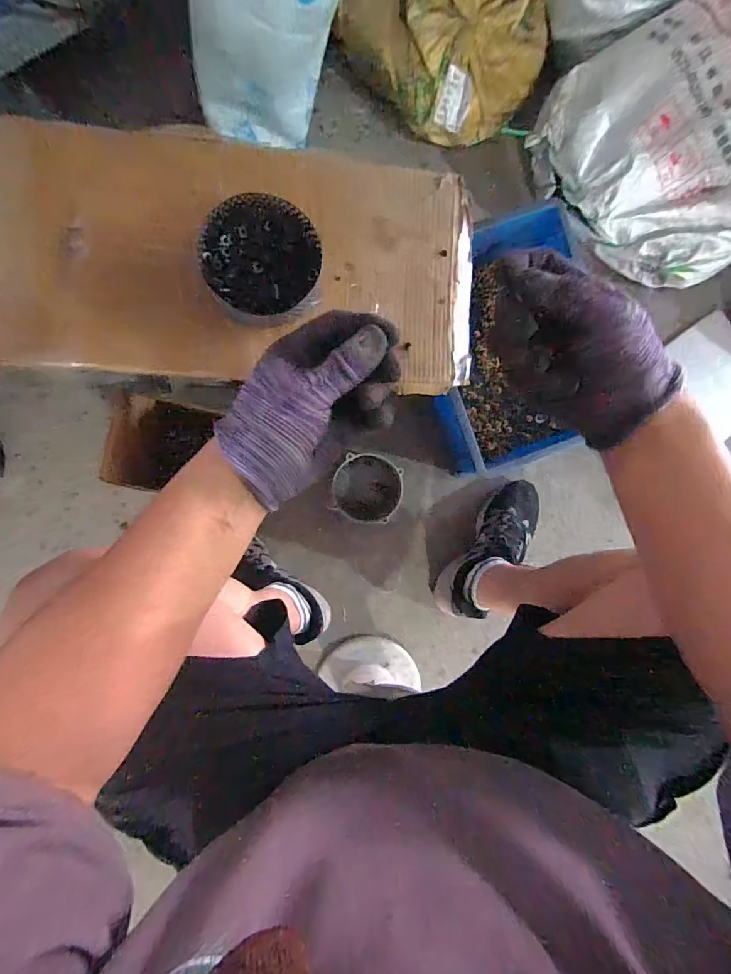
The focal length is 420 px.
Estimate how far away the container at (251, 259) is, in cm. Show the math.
Edge pixels: (259, 192), (259, 326)
Physical span: about 15.3 cm
Span in the image = 326 - 192 = 134 px
Distance = focal length * physical span / span in the image = 420 * 15.3 / 134 = 48.0 cm
